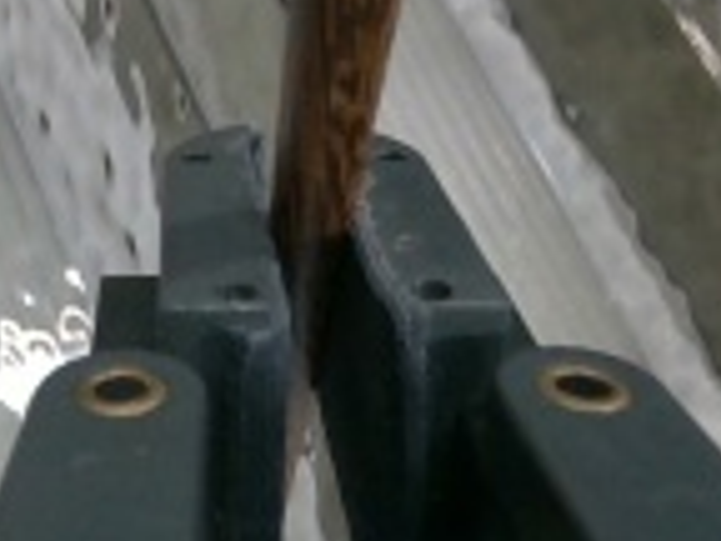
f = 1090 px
(1) Please tell me the depth of point (x=87, y=493) as seen from the camera. Measure in centimetres.
Solution: 6.1 centimeters
(2) Which of point (x=718, y=127) and point (x=357, y=323) is at the greater distance from the camera?
Solution: Point (x=718, y=127)
(3) Range to point (x=498, y=343), in centimetres?
Solution: 8.0 centimeters
